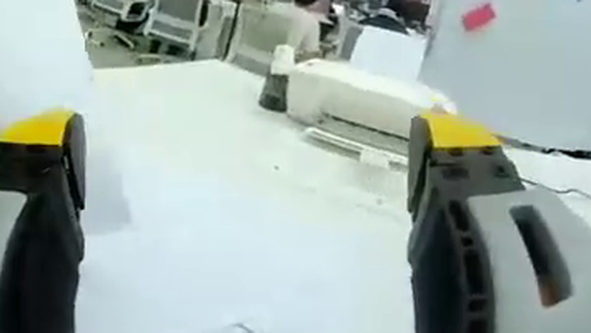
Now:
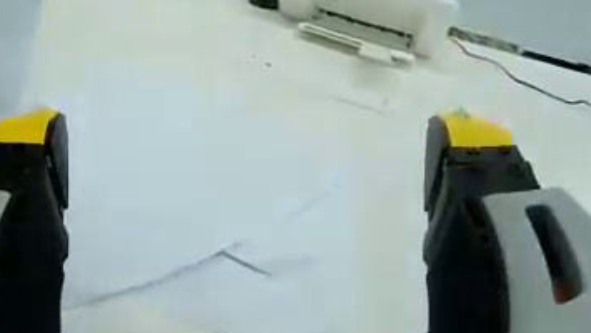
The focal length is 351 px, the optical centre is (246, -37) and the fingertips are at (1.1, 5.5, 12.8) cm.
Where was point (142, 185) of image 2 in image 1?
[162, 270]
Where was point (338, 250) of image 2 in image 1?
[330, 325]
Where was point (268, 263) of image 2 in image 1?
[270, 332]
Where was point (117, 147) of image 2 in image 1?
[141, 238]
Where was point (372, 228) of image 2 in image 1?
[361, 310]
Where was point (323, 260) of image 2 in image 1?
out of view
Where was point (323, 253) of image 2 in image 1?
[321, 328]
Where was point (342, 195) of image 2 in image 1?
[337, 283]
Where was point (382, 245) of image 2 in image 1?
[374, 326]
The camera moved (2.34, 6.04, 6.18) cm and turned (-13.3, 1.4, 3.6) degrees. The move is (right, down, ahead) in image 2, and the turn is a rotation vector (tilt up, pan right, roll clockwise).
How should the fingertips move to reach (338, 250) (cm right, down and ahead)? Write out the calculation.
In image 1: (330, 325)
Lens distortion: too large to triangulate
Depth by eye: about 20.4 cm
Right of the camera: about 7.5 cm
Down from the camera: about 23.1 cm
Offset = (right, down, depth) - fingertips = (7.5, 23.1, 20.4) - (1.1, 5.5, 12.8) = (6.4, 17.6, 7.6) cm
Would closing now pinch that exact spot? no
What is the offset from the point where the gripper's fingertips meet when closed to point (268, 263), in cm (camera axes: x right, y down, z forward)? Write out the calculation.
In image 1: (270, 332)
Lens distortion: too large to triangulate
Depth by eye: about 18.8 cm
Right of the camera: about 1.7 cm
Down from the camera: about 22.3 cm
Offset = (right, down, depth) - fingertips = (1.7, 22.3, 18.8) - (1.1, 5.5, 12.8) = (0.6, 16.8, 6.0) cm
Would closing now pinch that exact spot? no
